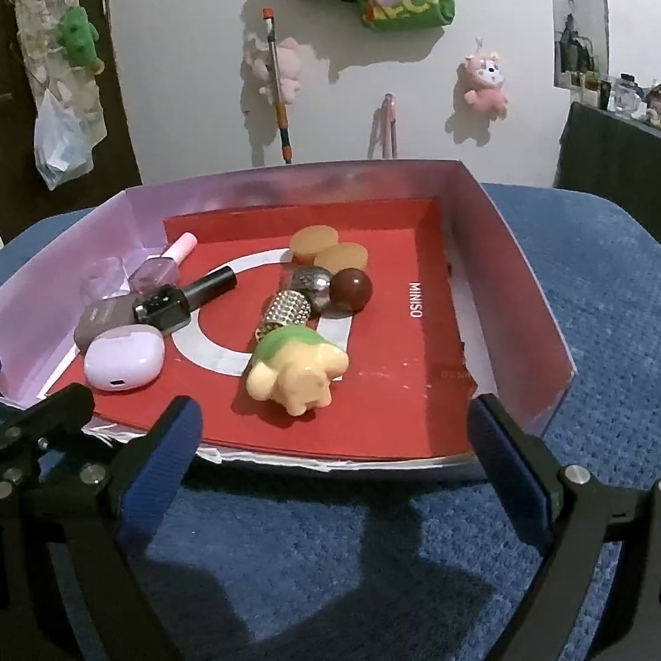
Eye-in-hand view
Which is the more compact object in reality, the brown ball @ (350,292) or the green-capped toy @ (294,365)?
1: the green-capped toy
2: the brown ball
2
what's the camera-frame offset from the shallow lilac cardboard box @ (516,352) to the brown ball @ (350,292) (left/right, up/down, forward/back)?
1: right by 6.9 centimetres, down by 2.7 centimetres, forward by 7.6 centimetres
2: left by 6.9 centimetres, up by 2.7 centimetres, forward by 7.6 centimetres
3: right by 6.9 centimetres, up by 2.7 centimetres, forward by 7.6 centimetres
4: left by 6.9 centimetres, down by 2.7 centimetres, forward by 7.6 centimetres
2
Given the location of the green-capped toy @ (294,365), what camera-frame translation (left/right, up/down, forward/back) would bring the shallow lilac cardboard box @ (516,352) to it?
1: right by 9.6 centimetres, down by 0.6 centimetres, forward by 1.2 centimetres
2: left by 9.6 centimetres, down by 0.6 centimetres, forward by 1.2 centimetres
2
